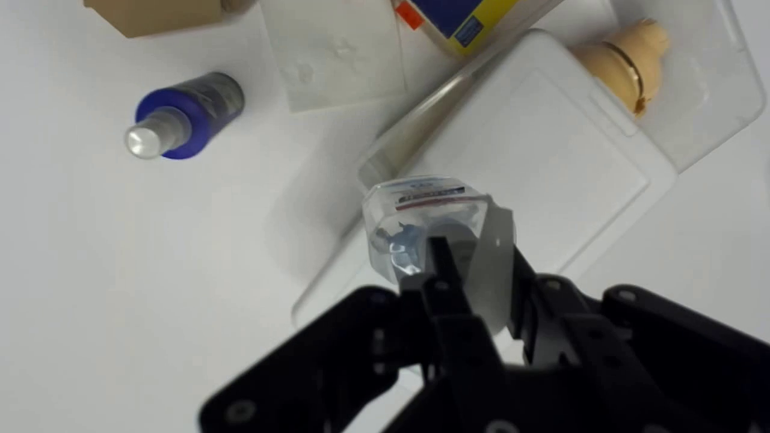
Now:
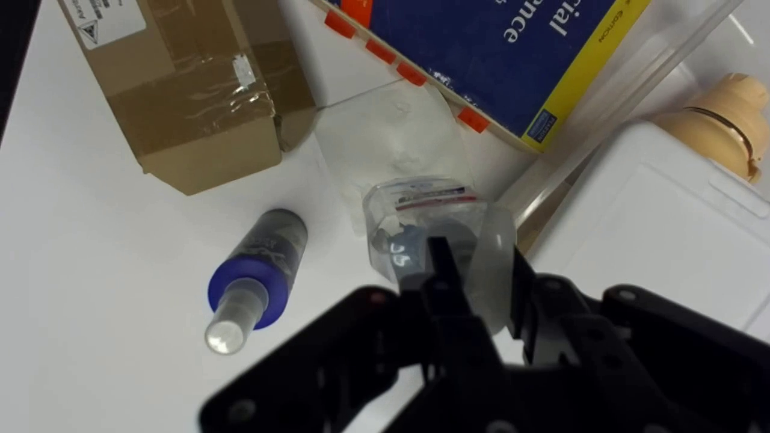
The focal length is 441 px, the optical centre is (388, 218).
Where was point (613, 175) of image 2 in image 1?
[511, 75]
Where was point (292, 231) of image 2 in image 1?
[227, 89]
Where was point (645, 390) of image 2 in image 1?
on the gripper
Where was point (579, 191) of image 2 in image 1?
[480, 85]
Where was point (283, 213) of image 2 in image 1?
[222, 76]
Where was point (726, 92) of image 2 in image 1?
[636, 34]
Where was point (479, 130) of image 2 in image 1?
[413, 26]
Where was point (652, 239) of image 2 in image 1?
[535, 139]
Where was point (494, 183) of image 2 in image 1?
[423, 84]
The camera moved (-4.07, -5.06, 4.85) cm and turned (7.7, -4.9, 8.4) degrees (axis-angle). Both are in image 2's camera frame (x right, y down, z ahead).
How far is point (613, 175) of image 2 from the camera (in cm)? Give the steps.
Same point in image 1: (511, 75)
Lens distortion: small
Corrected for the turn = (511, 75) rotated by (-7.7, 4.9, -8.4) degrees = (529, 116)
Shift in x = 529 - 613 = -84 px
Pixels from centre = 529 - 388 = 141 px
Depth = (focal length · move right - pixels from centre · move ahead) / shift = (441 · (-4.07) - 141 · 4.85) / (-84) = (-1794.87 - 683.85) / (-84) = -2478.72 / (-84) = 29.5 cm
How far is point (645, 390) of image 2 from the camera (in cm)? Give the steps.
Same point in image 1: it moves with the camera, so can't triangulate
Depth ≈ 7.8 cm
